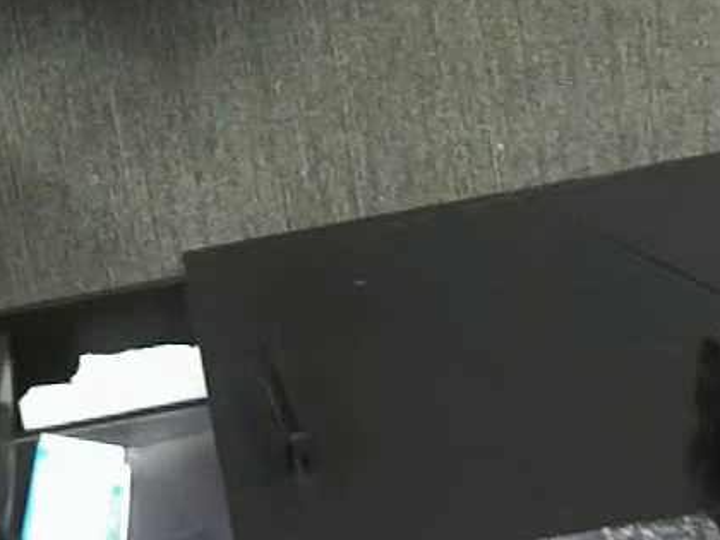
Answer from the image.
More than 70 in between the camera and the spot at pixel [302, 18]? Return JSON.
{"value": false}

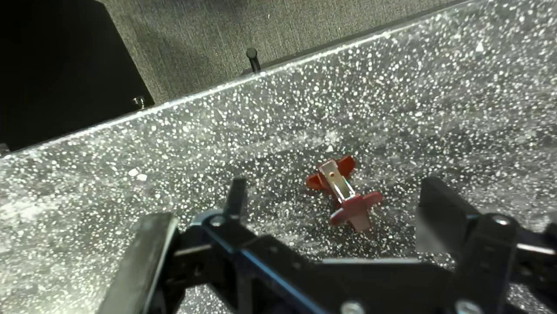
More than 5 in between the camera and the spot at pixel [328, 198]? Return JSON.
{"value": true}

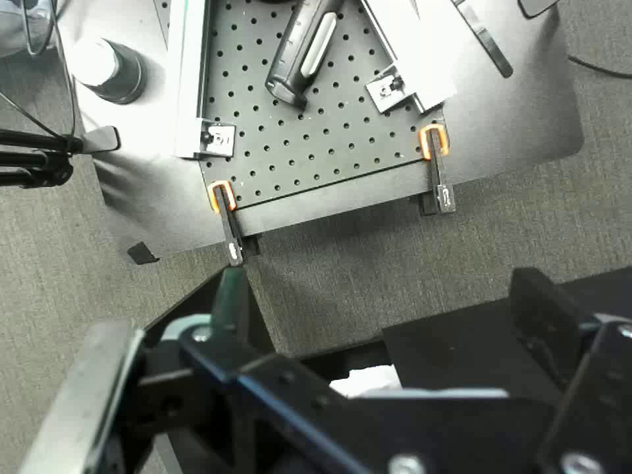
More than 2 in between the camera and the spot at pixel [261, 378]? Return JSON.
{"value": true}

